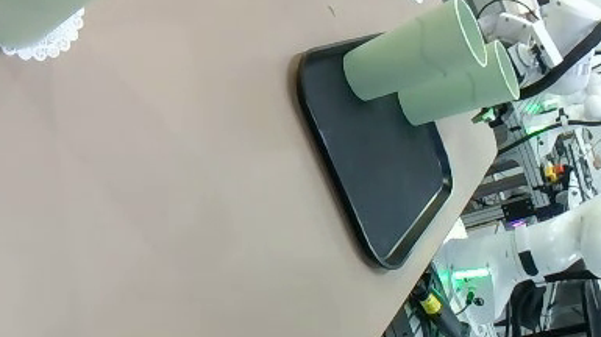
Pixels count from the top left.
With the camera held level facing south, which way from centre lies the pale green cup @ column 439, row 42, west or east?
West.
If this photo were cropped to just its right half, would most of the pale green cup survive the crop?
Yes.
